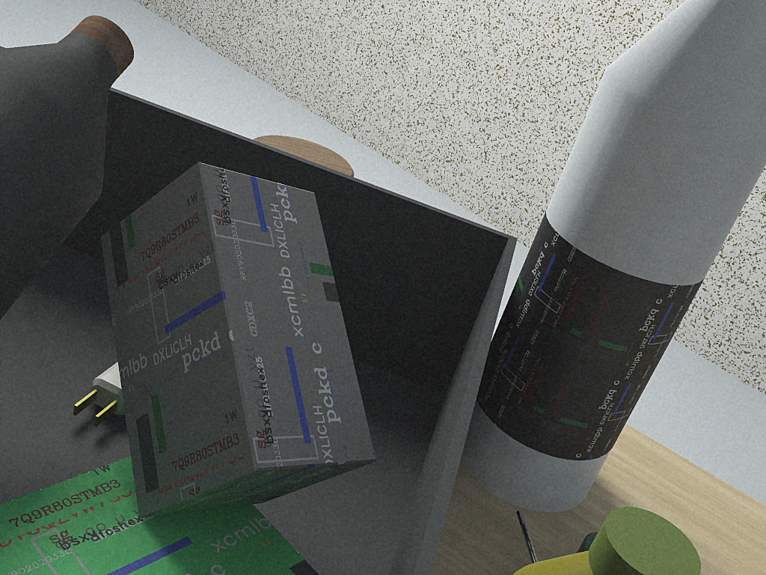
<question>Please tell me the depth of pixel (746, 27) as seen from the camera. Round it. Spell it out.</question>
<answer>thirty-seven centimetres</answer>
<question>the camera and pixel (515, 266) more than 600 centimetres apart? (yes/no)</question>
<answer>no</answer>
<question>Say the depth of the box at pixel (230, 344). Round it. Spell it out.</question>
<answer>thirty-one centimetres</answer>
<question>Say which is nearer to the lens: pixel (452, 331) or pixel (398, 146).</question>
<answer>pixel (452, 331)</answer>
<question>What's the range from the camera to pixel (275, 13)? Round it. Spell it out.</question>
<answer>three hundred seventy centimetres</answer>
